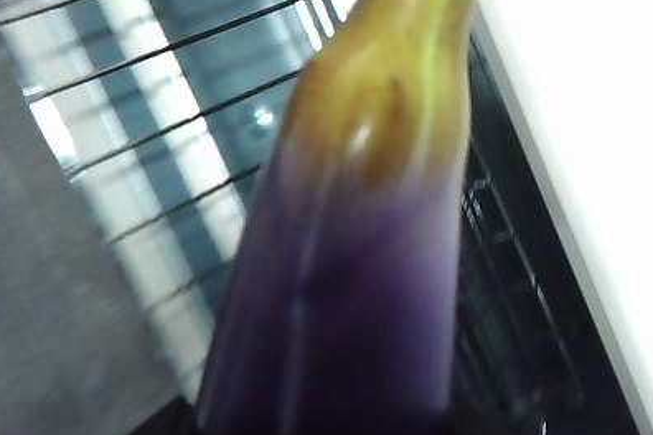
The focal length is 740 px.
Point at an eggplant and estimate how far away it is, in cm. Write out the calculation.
Position in the image: (338, 394)
Endpoints: (233, 272), (456, 284)
Apparent span = sqrt((456 - 233)^2 + (284 - 272)^2) = 223 px
True span ≈ 2.9 cm
Depth = focal length * true span / apparent span = 740 * 2.9 / 223 = 9.6 cm
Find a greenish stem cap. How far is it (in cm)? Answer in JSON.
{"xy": [404, 46], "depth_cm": 9.7}
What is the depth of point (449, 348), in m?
0.098
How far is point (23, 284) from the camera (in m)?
0.278
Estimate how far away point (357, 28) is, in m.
0.101
